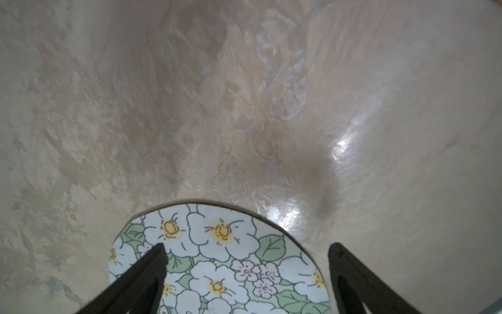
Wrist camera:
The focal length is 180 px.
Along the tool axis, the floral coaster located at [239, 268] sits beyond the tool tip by 0.9 in.
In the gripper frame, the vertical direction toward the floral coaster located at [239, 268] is down.
